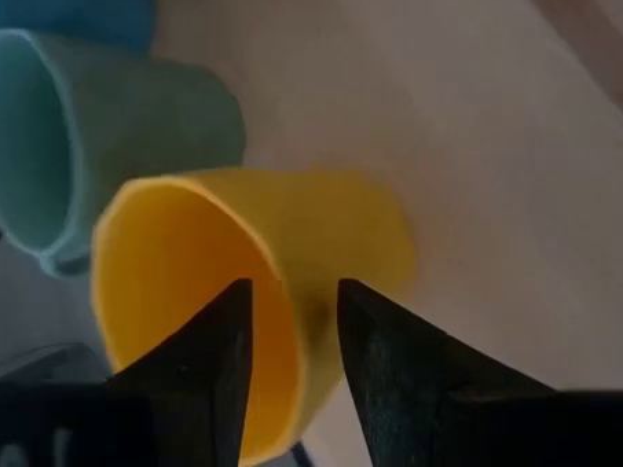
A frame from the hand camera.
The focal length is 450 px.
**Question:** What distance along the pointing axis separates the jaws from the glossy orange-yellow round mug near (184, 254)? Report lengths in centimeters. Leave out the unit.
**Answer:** 5.3

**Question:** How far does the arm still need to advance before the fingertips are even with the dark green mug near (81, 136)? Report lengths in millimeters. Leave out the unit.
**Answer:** 51

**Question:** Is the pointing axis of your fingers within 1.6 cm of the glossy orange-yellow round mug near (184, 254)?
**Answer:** no

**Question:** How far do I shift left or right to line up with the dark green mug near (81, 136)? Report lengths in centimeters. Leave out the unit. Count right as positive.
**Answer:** -7.0

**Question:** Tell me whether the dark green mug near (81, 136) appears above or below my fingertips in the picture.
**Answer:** above

